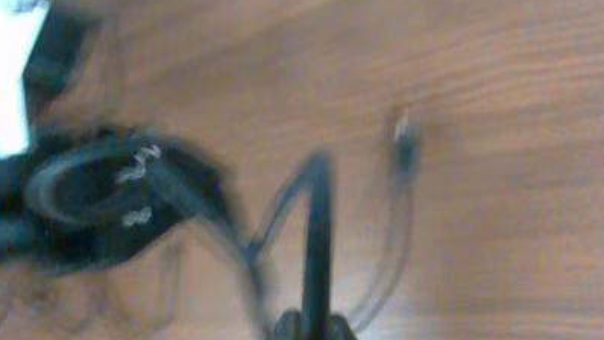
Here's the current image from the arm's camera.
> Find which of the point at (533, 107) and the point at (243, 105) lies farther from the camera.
The point at (243, 105).
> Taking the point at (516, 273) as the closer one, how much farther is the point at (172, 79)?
Around 184 millimeters.
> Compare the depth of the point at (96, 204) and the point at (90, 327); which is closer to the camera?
The point at (96, 204).
